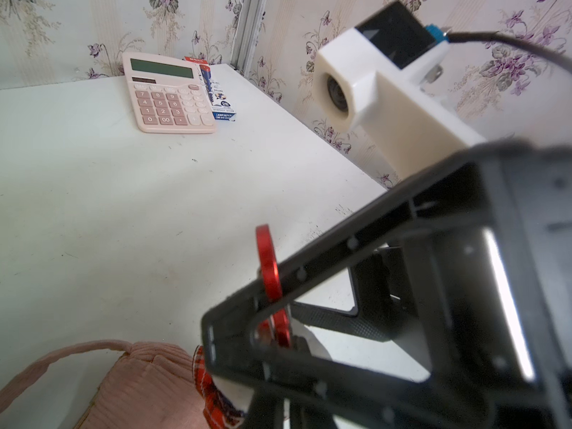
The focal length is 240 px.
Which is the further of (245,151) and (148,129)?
(245,151)

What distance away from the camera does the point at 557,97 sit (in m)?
0.41

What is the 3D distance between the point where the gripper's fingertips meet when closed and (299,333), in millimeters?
13

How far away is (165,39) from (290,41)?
28.7 cm

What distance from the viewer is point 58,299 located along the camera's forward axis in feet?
0.69

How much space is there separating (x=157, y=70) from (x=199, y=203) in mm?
253

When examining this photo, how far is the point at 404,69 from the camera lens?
0.320 ft

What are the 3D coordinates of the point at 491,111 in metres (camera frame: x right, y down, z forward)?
(0.403, -0.189, 0.463)

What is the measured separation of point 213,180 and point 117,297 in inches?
7.24

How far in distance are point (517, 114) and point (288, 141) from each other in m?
0.44

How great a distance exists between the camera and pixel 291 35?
0.59 metres

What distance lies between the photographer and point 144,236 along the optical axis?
0.27m

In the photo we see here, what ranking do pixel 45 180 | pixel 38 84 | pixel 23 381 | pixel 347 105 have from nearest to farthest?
pixel 347 105 < pixel 23 381 < pixel 45 180 < pixel 38 84

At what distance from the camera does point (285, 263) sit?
0.204 ft

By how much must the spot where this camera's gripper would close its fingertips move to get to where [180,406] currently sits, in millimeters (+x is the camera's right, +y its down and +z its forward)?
(-75, 76, 74)

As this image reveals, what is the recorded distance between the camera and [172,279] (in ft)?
0.84

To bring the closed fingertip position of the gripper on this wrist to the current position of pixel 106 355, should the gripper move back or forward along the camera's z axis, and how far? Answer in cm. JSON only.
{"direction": "forward", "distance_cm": 10.7}

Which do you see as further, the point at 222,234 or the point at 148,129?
the point at 148,129

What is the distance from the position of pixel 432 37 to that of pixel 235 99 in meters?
0.48

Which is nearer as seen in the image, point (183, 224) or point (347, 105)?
point (347, 105)

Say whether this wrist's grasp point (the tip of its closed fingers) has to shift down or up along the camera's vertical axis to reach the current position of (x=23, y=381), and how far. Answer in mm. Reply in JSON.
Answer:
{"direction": "down", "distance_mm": 54}

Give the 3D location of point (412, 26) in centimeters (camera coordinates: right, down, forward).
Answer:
(5.4, -7.5, 10.1)

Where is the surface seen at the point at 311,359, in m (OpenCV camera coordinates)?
(0.007, 0.036, 0.064)

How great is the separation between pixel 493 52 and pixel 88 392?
703mm

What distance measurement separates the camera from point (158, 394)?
6.66 inches

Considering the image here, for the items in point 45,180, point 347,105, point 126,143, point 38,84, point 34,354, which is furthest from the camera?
point 38,84

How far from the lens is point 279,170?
0.43m
